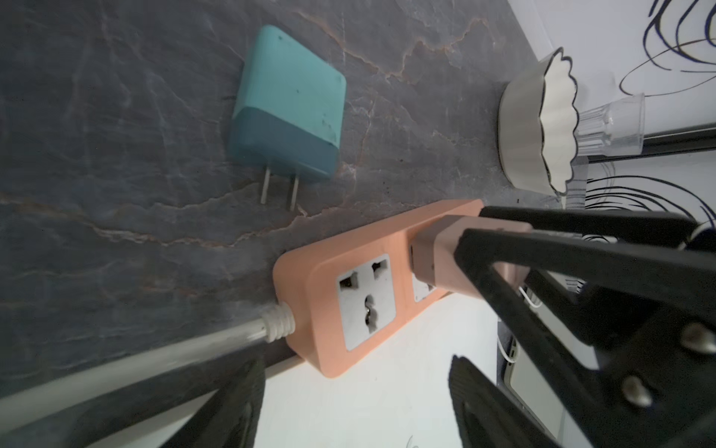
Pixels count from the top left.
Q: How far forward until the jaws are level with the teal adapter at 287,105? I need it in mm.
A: Approx. 42 millimetres.
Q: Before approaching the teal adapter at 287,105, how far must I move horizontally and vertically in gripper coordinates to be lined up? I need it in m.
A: Move the gripper 0.026 metres left and 0.084 metres up.
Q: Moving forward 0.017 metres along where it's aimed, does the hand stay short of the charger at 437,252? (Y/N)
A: Y
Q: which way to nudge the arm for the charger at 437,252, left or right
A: Right, no doubt.
